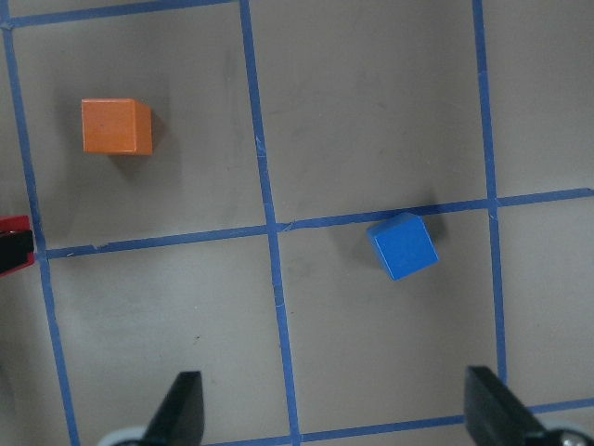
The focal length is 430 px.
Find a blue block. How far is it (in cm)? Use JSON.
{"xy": [401, 241], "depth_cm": 41.1}
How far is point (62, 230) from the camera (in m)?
0.456
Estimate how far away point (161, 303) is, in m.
0.466
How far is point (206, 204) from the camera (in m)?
0.456
